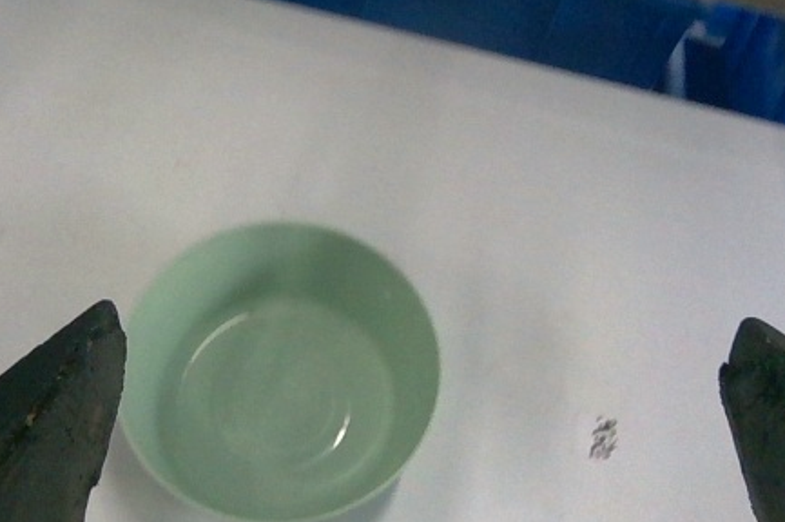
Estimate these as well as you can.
Q: The green bowl: does the gripper go up or down in its camera picture to point straight at it?
A: down
Q: Relative to the TCP, is the green bowl off to the right?
A: no
Q: What forward distance along the gripper's axis separates the fingertips from the green bowl?
A: 15.3 centimeters
